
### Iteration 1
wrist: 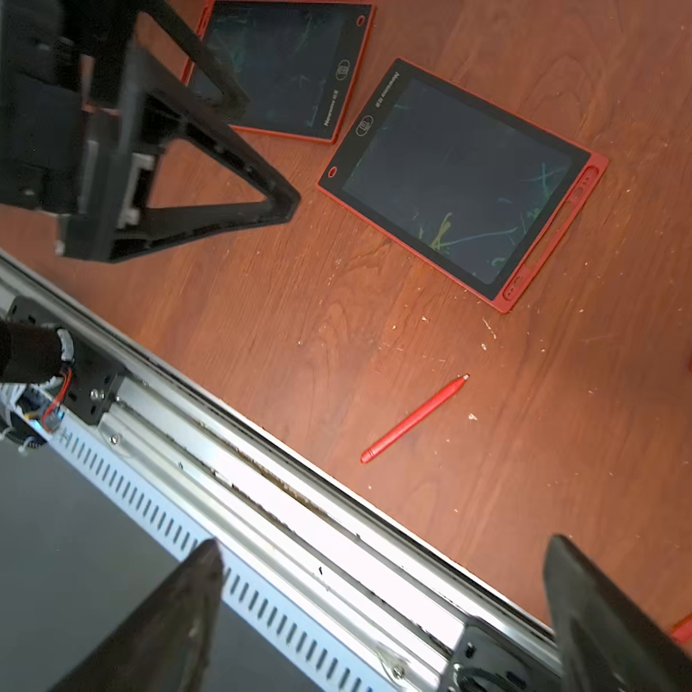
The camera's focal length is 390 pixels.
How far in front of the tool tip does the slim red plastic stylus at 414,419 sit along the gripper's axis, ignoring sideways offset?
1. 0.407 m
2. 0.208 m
2.
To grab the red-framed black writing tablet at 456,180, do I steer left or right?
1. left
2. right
2.

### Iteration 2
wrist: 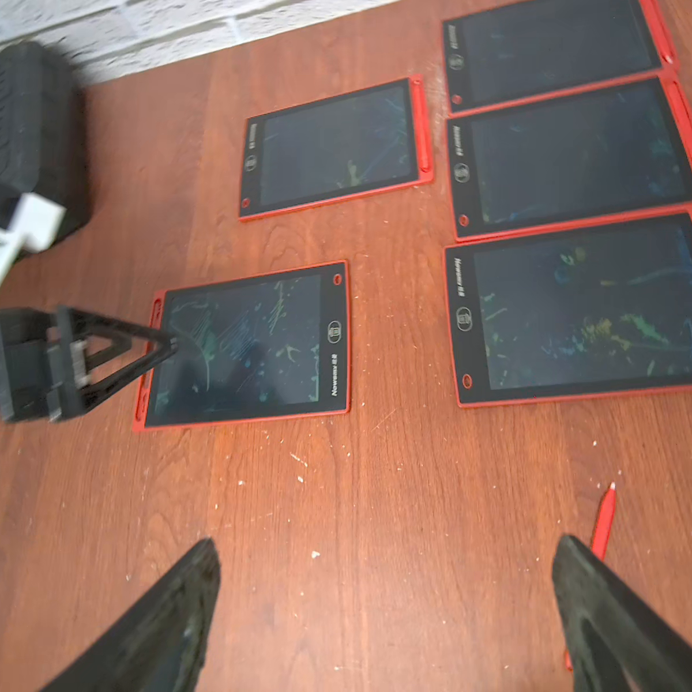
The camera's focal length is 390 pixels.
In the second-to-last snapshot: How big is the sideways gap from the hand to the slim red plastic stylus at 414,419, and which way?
0.018 m to the right
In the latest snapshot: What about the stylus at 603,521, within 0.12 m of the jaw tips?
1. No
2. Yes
1.
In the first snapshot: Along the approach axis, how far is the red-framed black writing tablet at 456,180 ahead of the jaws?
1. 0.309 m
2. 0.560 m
1.
